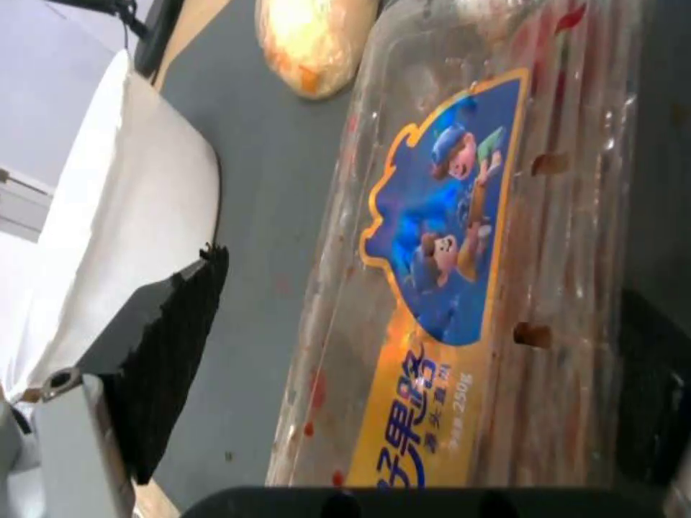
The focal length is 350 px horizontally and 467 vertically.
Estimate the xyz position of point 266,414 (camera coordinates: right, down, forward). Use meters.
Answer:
(-0.043, 0.063, 0.188)

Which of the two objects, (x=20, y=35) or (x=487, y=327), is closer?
(x=487, y=327)

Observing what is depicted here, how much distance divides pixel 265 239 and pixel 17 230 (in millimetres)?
962

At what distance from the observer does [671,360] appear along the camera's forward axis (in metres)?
0.07

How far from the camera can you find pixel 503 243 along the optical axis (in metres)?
0.10

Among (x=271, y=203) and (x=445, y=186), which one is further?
(x=271, y=203)

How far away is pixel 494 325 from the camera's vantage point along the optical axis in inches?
3.78

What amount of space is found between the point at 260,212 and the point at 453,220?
154 mm

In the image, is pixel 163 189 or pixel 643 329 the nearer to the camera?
pixel 643 329

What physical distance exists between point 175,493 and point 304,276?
14.5 cm

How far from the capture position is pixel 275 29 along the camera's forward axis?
0.692 ft

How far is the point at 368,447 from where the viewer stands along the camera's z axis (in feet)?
0.37

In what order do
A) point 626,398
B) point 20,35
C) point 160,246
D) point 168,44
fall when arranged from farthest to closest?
point 20,35 → point 168,44 → point 160,246 → point 626,398

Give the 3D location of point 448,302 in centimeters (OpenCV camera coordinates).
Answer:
(3.1, 1.0, 10.6)

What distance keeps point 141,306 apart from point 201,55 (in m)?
0.41

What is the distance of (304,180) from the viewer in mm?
211

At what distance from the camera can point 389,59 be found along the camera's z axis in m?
0.15

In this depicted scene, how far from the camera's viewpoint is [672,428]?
67 mm

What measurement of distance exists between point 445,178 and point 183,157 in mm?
239

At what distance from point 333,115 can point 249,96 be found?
0.11 m

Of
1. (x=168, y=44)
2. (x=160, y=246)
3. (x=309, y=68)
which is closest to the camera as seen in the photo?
(x=309, y=68)

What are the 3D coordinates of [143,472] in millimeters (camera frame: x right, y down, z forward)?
(-44, 35, 75)

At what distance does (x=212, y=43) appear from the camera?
407 mm
